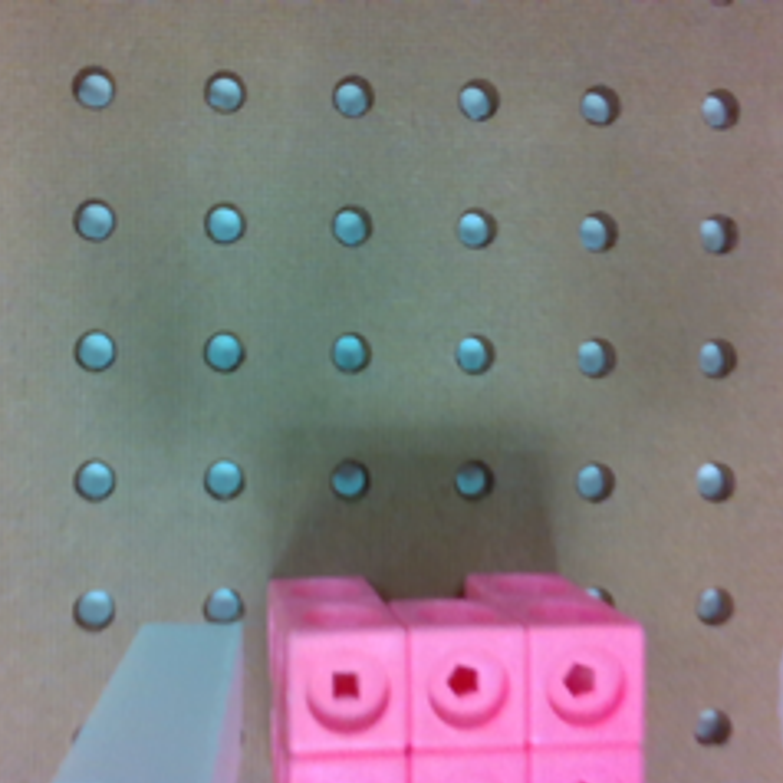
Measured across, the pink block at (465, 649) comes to 1.9 centimetres.
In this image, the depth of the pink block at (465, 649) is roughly 16.5 centimetres.
